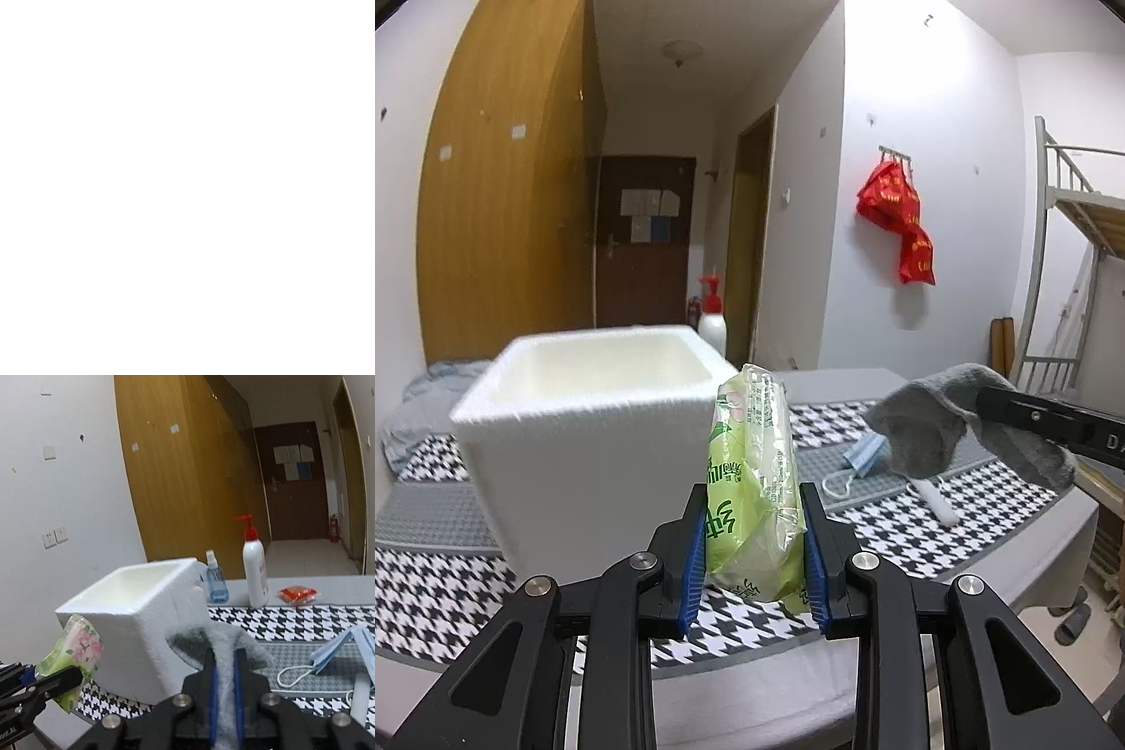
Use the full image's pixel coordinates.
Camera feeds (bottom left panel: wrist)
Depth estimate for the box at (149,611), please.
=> 25.2 centimeters
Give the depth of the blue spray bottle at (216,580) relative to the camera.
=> 55.0 centimeters
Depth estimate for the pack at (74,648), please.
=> 17.4 centimeters
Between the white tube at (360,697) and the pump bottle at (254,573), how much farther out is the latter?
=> 27.7 centimeters
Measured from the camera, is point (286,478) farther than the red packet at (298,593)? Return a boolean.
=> True
